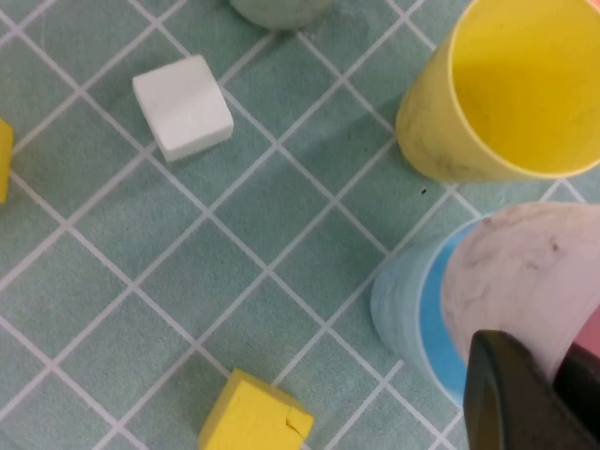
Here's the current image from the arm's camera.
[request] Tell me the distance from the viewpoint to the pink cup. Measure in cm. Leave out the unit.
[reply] 10.7
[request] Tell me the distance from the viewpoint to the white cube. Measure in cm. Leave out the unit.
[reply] 25.4
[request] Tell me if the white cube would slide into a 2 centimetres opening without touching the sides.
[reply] Nope
